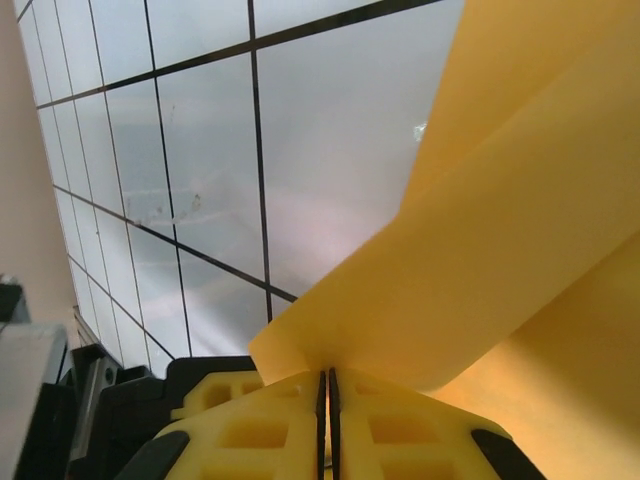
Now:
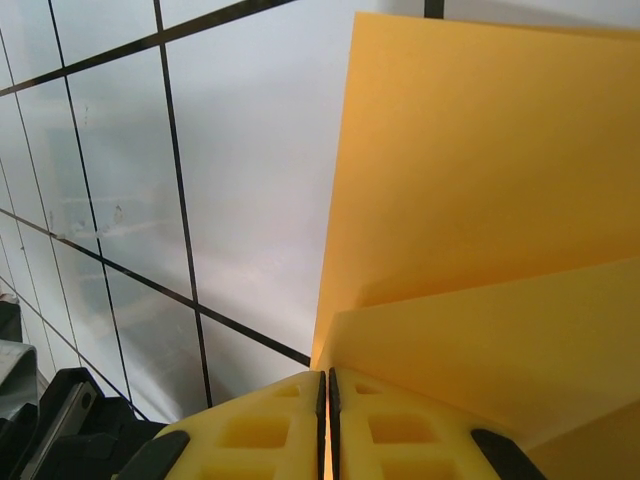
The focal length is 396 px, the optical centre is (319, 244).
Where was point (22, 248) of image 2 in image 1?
[97, 233]
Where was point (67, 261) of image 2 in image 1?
[141, 245]
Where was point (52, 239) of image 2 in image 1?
[128, 225]
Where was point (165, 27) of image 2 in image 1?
[257, 36]
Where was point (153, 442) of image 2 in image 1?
on the gripper
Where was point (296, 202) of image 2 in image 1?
[374, 193]
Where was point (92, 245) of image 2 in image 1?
[167, 230]
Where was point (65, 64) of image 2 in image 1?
[156, 67]
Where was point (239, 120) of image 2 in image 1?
[323, 120]
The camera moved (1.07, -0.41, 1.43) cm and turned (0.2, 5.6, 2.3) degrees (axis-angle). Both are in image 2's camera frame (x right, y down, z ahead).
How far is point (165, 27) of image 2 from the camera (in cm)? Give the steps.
Same point in image 1: (257, 36)
Lens distortion: small
With the camera's turn undone = (257, 36) rotated by (-0.2, -5.6, -2.3) degrees = (208, 37)
Parallax in x = 208 - 165 = 43 px
Pixels from centre = 208 - 319 = -111 px
Depth = (focal length · move right - pixels from centre · move ahead) / parallax = (396 · 1.07 - (-111) · 1.43) / 43 = (423.72 - (-158.73)) / 43 = 582.45 / 43 = 13.5 cm
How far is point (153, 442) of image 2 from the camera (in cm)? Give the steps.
Same point in image 1: it moves with the camera, so can't triangulate
Depth ≈ 6.2 cm
